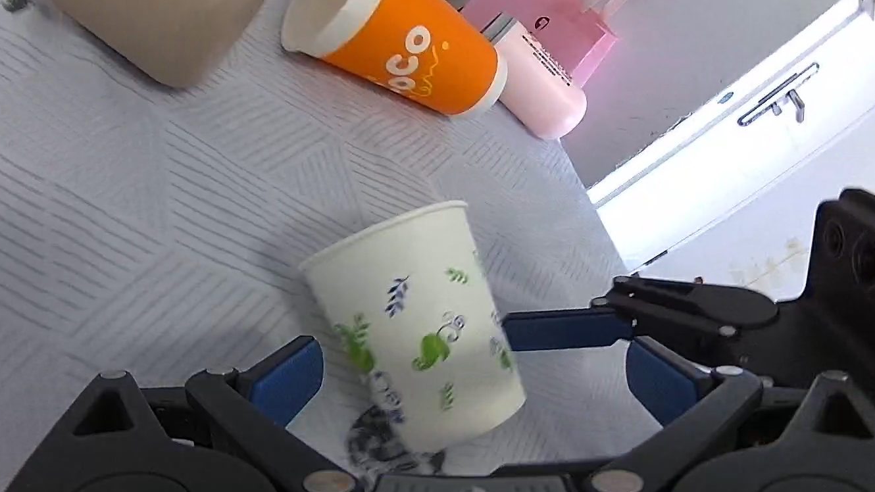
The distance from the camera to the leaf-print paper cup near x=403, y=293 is 15.2 centimeters.
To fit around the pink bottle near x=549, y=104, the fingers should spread 5.7 centimeters.
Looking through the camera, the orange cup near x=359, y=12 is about 22.2 centimeters away.
